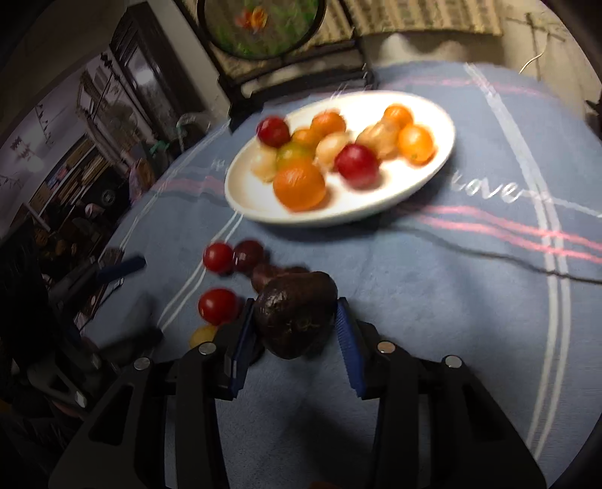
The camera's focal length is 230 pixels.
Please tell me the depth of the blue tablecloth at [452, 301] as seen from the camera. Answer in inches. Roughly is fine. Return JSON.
{"result_in": 4}
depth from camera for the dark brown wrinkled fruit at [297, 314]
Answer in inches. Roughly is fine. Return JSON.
{"result_in": 4}
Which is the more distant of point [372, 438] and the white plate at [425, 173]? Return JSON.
{"result": "white plate at [425, 173]"}
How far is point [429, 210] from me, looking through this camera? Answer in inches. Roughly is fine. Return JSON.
{"result_in": 6}
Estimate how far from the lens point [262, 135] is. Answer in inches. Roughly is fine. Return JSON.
{"result_in": 9}
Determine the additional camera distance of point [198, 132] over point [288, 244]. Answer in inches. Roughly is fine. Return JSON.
{"result_in": 44}
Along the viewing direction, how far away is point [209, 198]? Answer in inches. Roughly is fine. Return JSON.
{"result_in": 12}
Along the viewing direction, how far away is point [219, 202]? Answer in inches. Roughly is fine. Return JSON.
{"result_in": 11}
